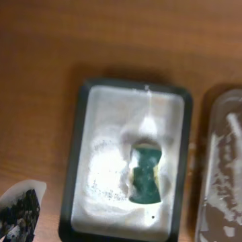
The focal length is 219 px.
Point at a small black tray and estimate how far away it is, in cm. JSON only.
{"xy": [76, 169], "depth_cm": 37.4}
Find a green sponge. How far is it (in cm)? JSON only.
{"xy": [147, 176], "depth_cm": 34.8}
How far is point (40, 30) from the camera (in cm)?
40.8
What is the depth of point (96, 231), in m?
0.371
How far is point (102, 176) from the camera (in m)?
0.379
